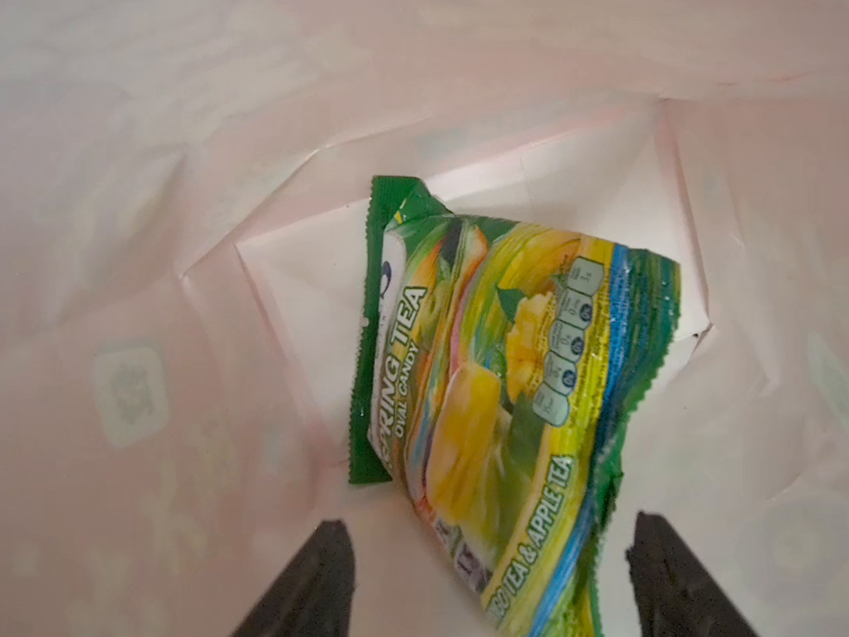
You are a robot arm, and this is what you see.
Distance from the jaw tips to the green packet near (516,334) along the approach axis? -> 6.5 cm
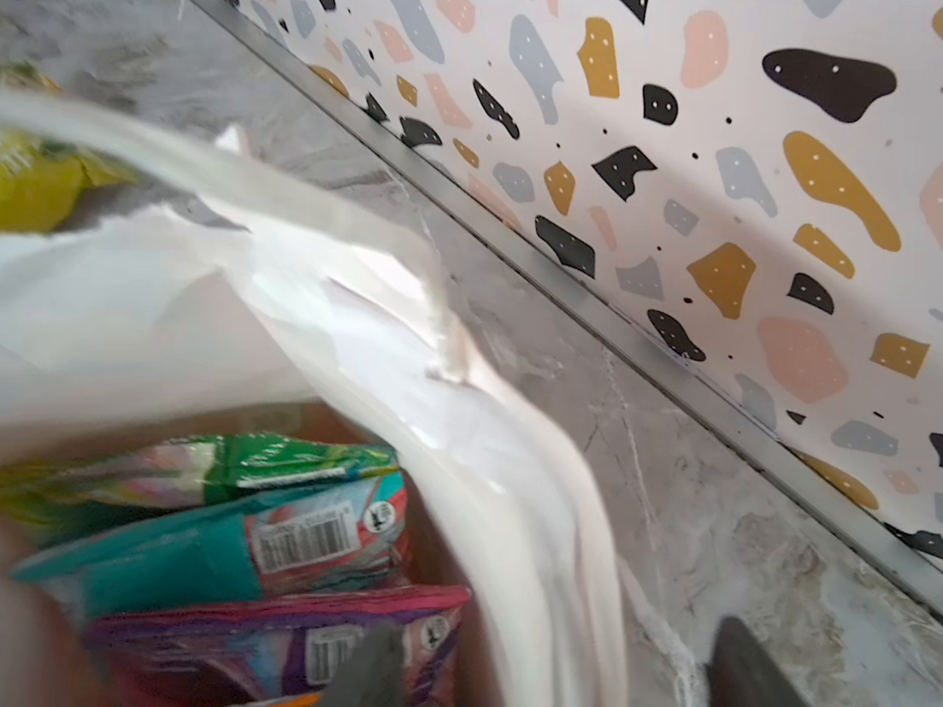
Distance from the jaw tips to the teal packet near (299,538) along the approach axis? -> 9.6 cm
